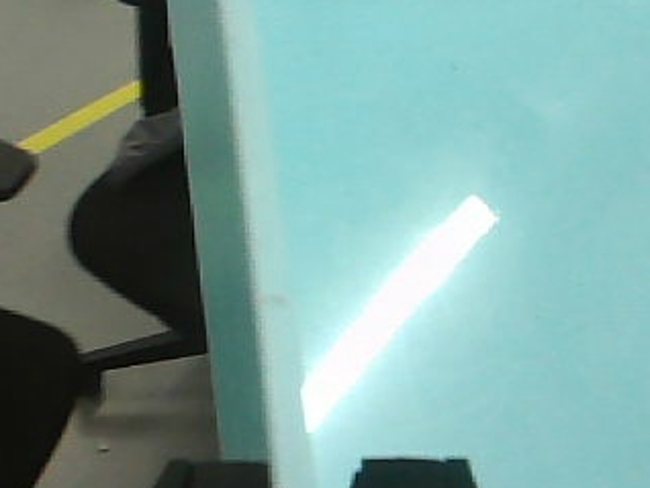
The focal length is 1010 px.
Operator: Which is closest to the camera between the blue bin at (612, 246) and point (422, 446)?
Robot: point (422, 446)
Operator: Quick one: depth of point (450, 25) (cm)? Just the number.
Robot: 24.1
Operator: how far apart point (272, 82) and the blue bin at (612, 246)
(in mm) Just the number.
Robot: 86
